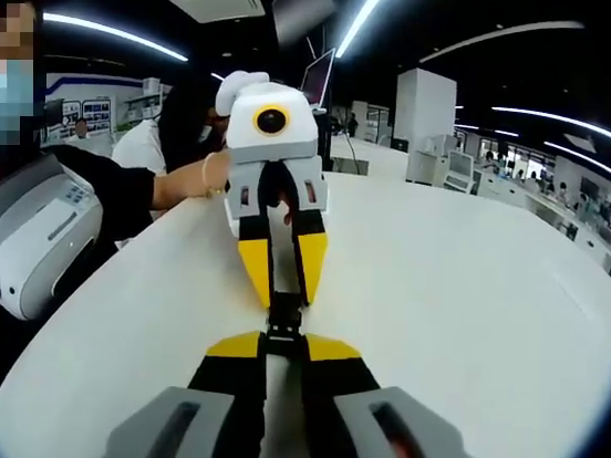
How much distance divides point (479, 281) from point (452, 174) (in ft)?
11.011

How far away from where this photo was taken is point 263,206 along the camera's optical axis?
7.28 inches

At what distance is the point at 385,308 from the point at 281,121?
0.542ft

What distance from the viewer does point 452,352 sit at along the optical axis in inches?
5.05

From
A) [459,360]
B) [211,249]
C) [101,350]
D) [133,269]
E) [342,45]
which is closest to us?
[101,350]

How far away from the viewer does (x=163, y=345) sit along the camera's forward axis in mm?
111

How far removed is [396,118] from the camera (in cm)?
466.0

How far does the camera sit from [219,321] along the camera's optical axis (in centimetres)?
14.1

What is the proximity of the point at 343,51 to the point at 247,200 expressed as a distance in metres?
4.964

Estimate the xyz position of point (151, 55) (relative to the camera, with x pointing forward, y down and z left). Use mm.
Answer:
(2857, -3487, 2930)

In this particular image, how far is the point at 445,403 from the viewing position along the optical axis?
0.091m

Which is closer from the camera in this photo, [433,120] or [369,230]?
[369,230]

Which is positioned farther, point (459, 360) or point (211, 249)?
point (211, 249)

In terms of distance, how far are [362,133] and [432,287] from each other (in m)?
5.708

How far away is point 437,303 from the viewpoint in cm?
17.9

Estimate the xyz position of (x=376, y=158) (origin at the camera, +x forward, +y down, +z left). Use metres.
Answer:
(2.024, -0.648, -0.667)

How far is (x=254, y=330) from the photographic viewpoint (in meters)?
0.140

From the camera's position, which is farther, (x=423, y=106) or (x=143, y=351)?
(x=423, y=106)

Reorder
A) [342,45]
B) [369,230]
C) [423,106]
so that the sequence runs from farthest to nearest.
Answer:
[423,106] → [342,45] → [369,230]

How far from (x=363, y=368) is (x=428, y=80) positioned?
541.0cm

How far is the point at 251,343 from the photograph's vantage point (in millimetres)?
96

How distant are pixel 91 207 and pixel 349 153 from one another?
2.138 meters

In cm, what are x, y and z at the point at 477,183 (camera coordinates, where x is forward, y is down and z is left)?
(248.2, -62.6, -234.4)
